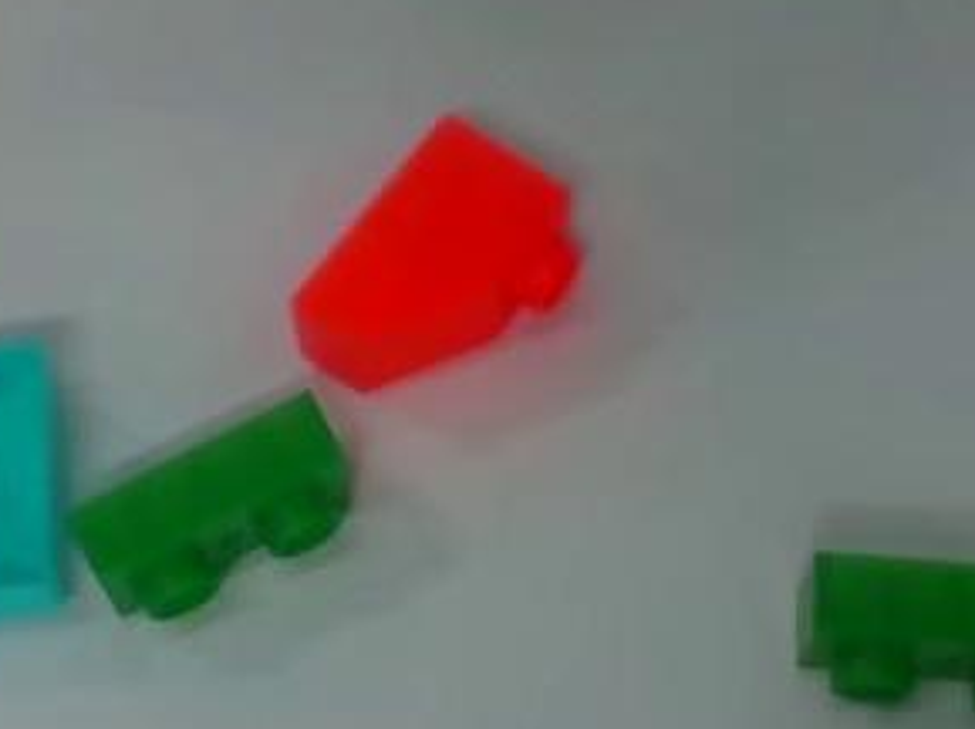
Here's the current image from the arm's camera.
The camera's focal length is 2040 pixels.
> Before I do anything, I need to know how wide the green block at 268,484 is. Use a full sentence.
The real-world width of the green block at 268,484 is close to 14 millimeters.
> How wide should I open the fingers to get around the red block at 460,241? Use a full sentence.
In reality, the red block at 460,241 is 21 millimeters wide.
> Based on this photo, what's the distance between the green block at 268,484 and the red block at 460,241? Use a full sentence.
The distance of the green block at 268,484 from the red block at 460,241 is about 37 millimeters.
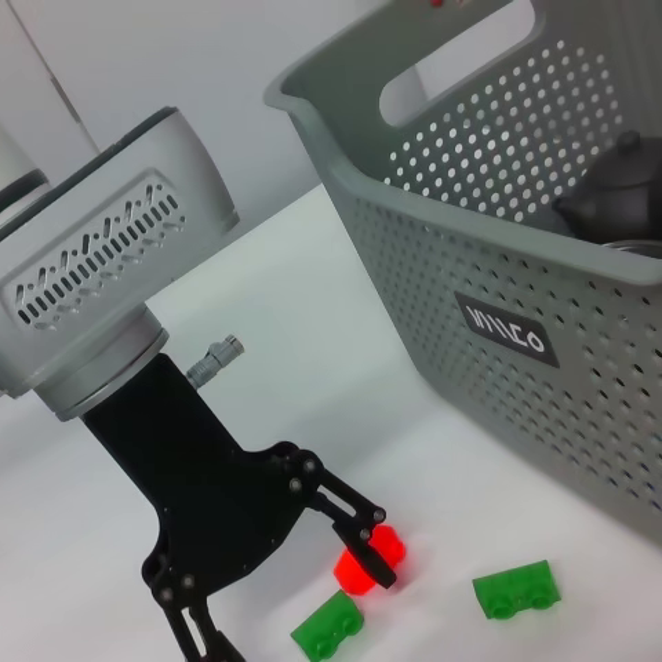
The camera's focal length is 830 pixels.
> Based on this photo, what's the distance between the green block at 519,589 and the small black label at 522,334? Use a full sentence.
The distance of the green block at 519,589 from the small black label at 522,334 is about 107 millimeters.
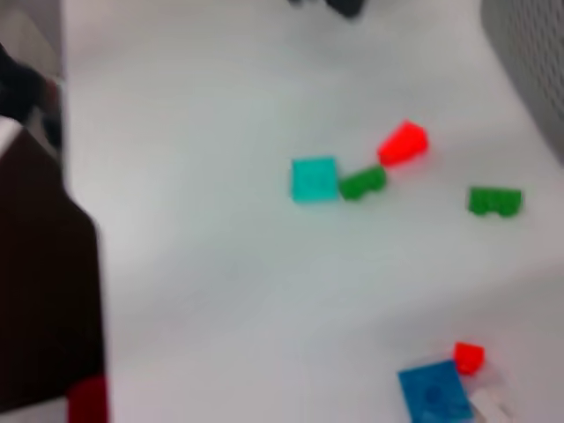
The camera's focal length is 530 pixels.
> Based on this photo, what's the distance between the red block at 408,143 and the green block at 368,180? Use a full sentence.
The distance of the red block at 408,143 from the green block at 368,180 is about 39 millimeters.
